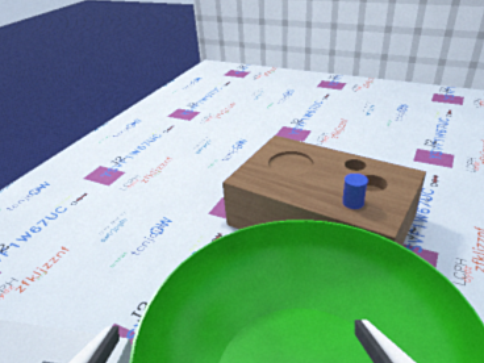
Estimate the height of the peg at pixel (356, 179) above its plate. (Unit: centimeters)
2.6
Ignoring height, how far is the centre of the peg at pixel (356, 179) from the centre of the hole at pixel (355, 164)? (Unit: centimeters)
6.4
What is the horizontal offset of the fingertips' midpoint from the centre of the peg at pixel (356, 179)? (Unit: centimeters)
22.6
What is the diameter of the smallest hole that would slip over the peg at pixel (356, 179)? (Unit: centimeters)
1.9
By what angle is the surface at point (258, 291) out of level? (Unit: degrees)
34
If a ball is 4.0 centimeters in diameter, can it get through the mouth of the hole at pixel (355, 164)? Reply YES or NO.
NO.
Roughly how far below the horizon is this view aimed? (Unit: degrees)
35
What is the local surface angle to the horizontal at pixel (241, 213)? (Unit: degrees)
90
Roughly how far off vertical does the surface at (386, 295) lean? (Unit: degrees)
47
